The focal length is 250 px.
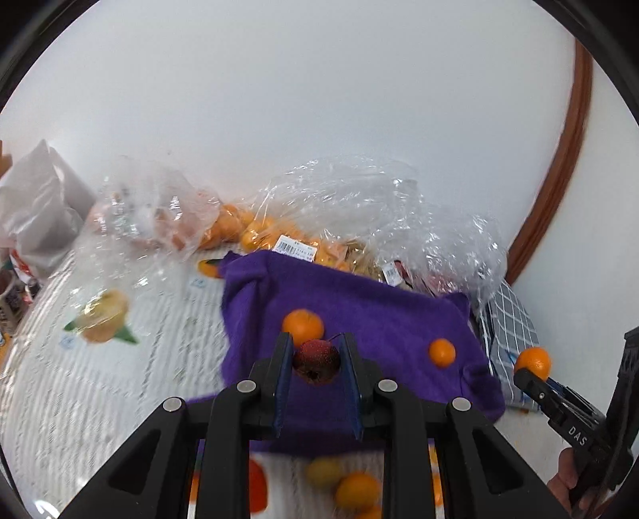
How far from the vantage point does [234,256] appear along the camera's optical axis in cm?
30.5

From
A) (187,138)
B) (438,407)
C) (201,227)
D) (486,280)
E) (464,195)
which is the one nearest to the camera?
(438,407)

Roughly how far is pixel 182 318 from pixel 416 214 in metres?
0.382

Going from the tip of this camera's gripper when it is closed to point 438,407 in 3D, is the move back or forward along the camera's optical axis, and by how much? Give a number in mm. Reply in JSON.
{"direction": "back", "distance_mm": 62}

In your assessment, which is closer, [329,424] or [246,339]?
[329,424]

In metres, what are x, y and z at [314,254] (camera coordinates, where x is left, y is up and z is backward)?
(0.003, 0.030, -0.339)

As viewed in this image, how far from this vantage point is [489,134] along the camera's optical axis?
0.367 metres

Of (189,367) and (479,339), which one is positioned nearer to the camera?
(189,367)

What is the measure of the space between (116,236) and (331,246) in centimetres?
29.1

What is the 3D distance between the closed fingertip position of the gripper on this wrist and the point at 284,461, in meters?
0.113

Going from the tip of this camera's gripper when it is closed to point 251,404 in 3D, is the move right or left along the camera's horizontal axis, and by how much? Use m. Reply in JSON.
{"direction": "left", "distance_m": 0.021}

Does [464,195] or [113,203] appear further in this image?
[464,195]

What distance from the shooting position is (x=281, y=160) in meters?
0.367

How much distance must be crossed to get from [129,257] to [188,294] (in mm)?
84

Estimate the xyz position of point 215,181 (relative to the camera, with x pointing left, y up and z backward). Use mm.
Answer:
(168, 158, -365)

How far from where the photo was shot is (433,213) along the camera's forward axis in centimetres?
36.9

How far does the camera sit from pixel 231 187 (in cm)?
37.5

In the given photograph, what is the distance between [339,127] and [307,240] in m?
0.199

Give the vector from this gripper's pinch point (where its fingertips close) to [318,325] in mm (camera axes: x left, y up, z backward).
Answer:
(-3, -13, -107)

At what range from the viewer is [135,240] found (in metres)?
0.221

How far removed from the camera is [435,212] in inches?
14.33

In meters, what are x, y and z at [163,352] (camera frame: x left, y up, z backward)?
(0.136, -0.068, -0.181)

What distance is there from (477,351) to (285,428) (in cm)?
30.4

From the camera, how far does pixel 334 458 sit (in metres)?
0.163

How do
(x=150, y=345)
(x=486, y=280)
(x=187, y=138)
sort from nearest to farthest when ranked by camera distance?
(x=150, y=345) < (x=187, y=138) < (x=486, y=280)

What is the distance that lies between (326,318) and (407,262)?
18.0 cm

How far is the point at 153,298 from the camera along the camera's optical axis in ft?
0.718
